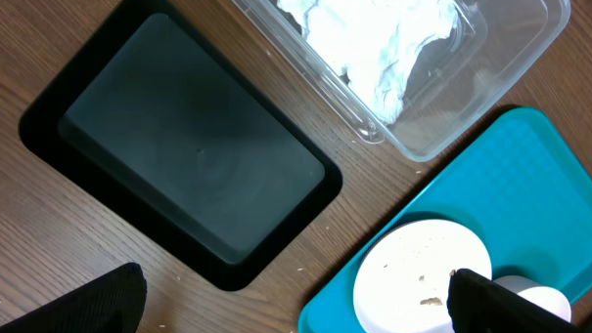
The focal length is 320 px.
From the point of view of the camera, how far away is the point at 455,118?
285 mm

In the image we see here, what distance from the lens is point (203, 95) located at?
33.5 cm

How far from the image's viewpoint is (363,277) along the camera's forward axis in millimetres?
400

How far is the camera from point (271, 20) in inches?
12.76

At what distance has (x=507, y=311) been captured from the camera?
69mm

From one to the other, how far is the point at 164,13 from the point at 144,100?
3.48 inches

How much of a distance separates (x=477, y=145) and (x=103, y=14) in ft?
1.424

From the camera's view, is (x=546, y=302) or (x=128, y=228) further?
(x=546, y=302)

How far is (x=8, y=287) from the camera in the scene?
355mm

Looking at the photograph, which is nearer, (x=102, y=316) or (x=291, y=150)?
(x=102, y=316)

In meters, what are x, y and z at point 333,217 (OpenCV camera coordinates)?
(0.045, 0.062, 0.388)

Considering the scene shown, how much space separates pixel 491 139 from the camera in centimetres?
38.9

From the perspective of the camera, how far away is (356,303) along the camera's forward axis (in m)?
0.403

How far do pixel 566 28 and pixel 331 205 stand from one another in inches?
13.84

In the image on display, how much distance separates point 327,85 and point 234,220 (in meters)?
0.187

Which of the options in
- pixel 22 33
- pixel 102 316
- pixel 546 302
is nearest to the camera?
pixel 102 316

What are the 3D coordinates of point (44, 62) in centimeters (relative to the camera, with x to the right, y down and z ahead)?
(-24.4, -10.1, 30.9)

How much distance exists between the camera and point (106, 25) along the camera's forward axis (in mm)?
308

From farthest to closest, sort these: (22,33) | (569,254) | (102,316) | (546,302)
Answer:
(569,254) > (546,302) > (22,33) > (102,316)

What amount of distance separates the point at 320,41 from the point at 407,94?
11.7 cm

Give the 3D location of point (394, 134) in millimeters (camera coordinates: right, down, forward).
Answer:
(117, -38, 376)

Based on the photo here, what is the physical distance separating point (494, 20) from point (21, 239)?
1.858 ft
